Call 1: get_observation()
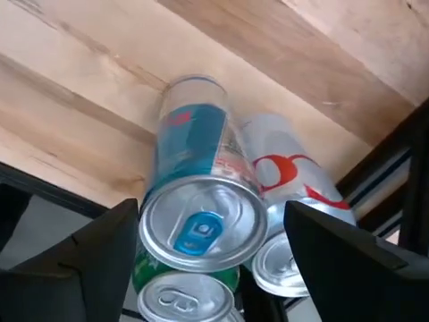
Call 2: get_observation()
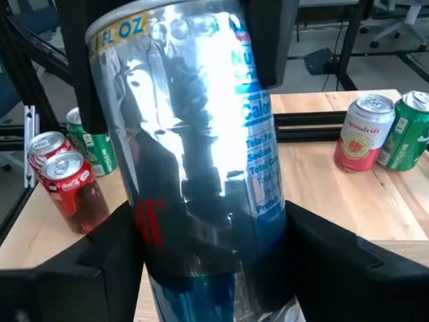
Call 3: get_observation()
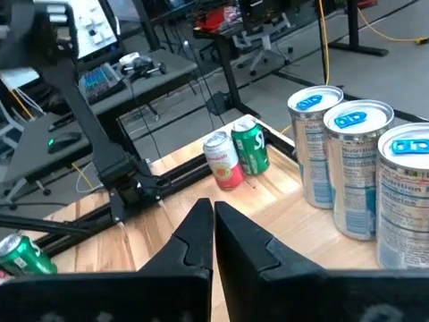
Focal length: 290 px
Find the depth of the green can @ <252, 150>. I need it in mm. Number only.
626
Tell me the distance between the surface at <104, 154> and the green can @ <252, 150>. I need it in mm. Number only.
315
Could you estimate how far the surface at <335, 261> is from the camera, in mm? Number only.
300
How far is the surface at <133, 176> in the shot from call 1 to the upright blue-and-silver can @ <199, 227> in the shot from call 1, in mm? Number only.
159
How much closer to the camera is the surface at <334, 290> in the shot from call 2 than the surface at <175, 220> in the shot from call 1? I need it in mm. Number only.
50
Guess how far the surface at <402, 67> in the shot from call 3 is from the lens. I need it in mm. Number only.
2569
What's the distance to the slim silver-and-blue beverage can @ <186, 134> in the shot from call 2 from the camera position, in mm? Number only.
71
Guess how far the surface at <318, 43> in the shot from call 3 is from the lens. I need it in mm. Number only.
3623
